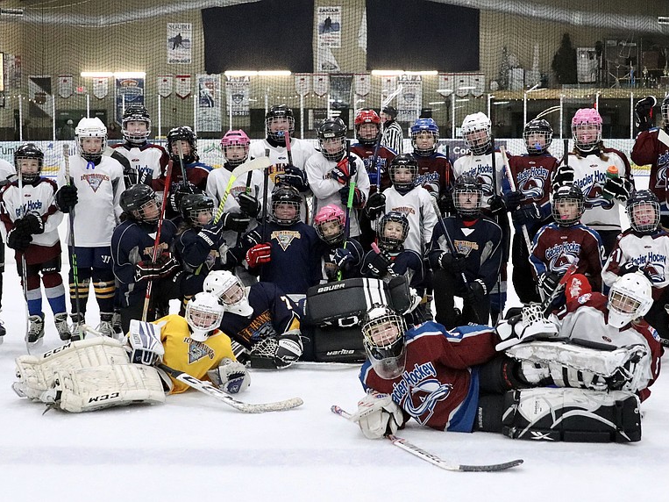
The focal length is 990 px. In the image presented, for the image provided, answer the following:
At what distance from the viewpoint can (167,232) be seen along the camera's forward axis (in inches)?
188

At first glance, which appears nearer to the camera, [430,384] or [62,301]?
[430,384]

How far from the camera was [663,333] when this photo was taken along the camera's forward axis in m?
4.66

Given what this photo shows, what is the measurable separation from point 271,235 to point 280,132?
2.46ft

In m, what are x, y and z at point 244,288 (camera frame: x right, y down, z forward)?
(-0.39, 0.16, 4.31)

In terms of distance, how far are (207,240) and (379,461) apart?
6.51ft

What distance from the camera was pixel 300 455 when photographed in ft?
9.89

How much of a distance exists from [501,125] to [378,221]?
16.8ft

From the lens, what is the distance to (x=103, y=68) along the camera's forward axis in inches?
443

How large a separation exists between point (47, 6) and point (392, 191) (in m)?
8.32

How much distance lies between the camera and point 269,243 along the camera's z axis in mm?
4749

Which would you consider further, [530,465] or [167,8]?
[167,8]

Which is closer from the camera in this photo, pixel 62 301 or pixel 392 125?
pixel 62 301

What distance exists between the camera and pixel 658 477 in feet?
9.13

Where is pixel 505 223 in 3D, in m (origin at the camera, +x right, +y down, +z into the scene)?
(0.89, -0.14, 5.14)

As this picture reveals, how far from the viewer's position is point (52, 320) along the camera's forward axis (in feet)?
19.6

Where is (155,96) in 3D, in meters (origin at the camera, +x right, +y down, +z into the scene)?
(-1.94, -1.67, 10.67)

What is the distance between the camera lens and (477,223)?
490 cm

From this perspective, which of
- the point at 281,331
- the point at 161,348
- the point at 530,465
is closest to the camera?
the point at 530,465

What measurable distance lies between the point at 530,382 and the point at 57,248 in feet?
9.18

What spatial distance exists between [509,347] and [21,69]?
9137mm

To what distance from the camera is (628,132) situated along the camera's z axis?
30.2 ft

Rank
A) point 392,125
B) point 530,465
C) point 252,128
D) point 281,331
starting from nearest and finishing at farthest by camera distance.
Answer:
point 530,465 → point 281,331 → point 392,125 → point 252,128
